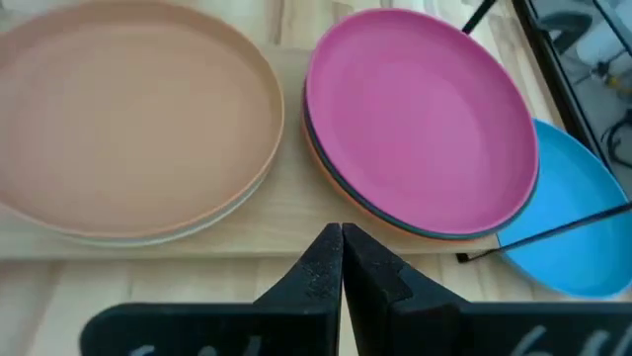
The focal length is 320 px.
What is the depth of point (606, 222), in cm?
33.7
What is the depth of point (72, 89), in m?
0.231
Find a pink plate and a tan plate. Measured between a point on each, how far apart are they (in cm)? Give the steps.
Pink plate: pixel (425, 130), depth: about 26.2 cm
Tan plate: pixel (141, 98), depth: about 24.1 cm
Gap in the image plane: about 22.3 cm
Depth gap = 26.2 - 24.1 = 2.1 cm
Total distance = sqrt(gap in the image plane^2 + depth gap^2) = sqrt(22.3^2 + 2.1^2) = 22.4 cm
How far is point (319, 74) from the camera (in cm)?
23.7
